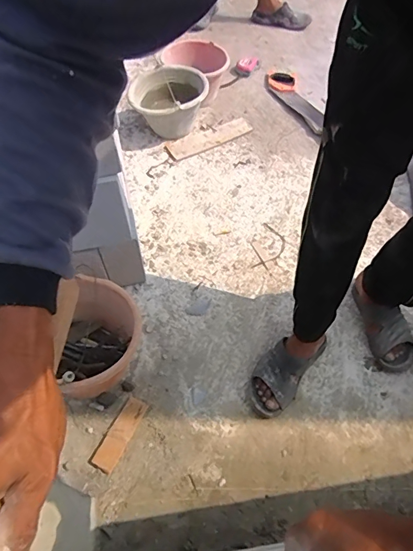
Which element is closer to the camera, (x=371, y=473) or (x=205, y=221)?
(x=371, y=473)

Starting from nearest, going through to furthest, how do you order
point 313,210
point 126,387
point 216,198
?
point 313,210
point 126,387
point 216,198

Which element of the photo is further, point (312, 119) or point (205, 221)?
point (312, 119)

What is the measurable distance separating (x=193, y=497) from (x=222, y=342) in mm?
363

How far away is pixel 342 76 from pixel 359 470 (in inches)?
31.10

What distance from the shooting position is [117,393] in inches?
39.24

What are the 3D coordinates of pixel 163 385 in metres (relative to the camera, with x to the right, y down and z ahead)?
(-0.107, 0.271, 1.014)

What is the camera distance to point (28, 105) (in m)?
0.254

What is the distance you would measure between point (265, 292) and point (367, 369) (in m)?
0.328

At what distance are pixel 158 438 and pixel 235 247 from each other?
587 mm

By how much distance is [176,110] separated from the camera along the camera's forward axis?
1.390 meters

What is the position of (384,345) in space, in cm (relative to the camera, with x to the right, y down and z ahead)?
(44.6, 17.4, 102.8)

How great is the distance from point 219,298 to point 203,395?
0.278 metres

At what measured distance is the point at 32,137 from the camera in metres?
0.257

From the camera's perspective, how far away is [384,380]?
1.017 m

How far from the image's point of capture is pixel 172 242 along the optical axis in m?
1.266

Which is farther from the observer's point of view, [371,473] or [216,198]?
[216,198]

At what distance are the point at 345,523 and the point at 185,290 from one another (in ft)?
3.018

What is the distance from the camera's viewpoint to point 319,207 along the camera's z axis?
0.694 metres

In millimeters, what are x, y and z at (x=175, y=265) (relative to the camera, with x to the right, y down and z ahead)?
(-91, -29, 1217)

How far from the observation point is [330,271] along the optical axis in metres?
0.786

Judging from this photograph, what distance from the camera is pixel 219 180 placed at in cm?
143.2

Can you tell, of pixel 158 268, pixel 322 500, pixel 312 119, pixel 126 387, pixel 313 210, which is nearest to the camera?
pixel 313 210
